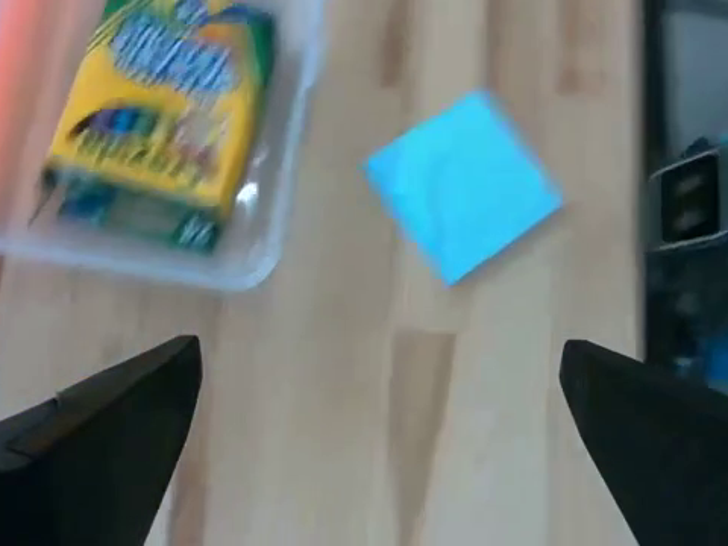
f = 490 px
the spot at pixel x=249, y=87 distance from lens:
218 millimeters
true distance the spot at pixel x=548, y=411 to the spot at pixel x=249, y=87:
212 millimeters
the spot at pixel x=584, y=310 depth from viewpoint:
262 millimeters
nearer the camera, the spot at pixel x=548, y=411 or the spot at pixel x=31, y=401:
the spot at pixel x=31, y=401
